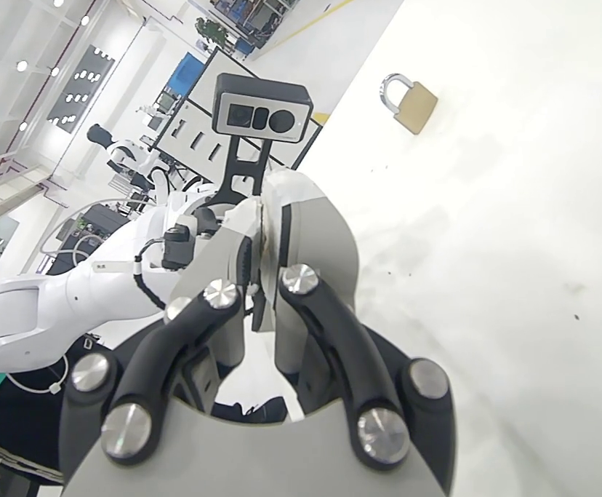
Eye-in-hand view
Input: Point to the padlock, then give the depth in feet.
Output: (412, 103), 1.2ft
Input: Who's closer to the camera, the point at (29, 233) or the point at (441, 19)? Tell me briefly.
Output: Should be the point at (441, 19).
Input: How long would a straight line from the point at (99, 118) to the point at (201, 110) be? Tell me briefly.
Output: ~14.8ft
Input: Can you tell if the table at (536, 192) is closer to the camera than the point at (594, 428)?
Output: No
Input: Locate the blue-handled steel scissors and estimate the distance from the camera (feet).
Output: The camera can't see the blue-handled steel scissors from here.
